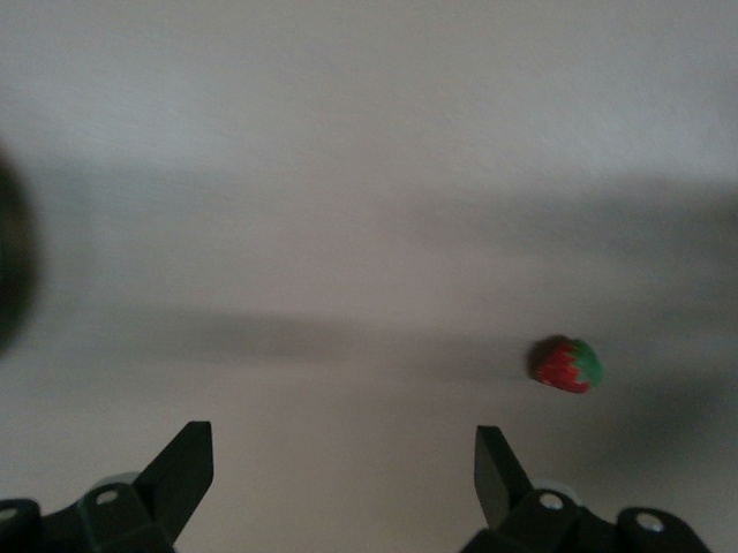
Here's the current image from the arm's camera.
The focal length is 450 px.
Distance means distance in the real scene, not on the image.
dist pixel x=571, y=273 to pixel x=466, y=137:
10.3 cm
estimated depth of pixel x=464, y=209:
25.8 cm
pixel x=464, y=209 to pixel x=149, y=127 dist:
18.3 cm
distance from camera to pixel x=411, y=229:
26.0 cm
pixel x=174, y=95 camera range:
24.3 cm
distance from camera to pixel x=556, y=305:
27.2 cm
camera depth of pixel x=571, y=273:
26.7 cm
